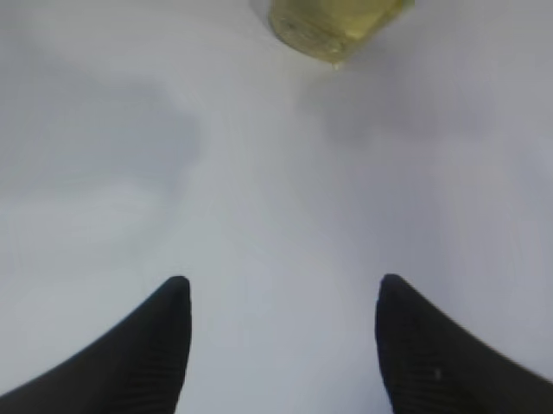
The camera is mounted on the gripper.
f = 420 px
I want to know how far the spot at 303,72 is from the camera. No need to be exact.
28 cm
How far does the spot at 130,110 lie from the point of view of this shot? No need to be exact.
26 cm
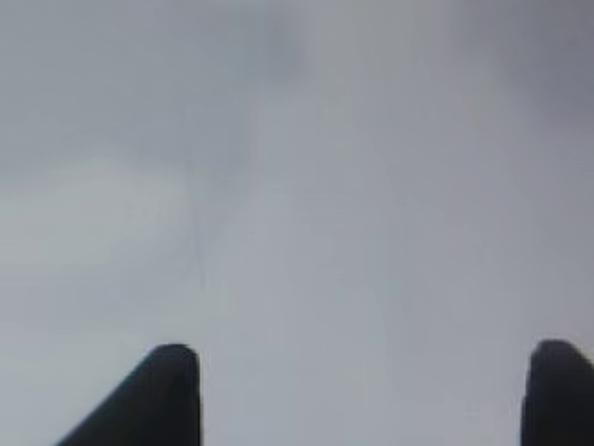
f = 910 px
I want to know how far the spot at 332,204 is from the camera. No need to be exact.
27 cm
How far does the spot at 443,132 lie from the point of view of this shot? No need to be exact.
26 cm
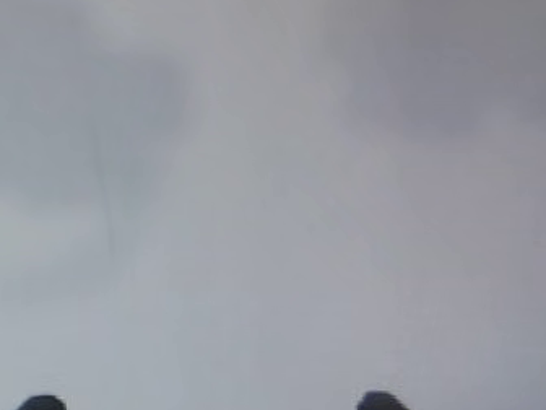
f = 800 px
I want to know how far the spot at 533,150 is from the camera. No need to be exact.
26 cm
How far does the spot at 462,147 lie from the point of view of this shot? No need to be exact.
26 cm
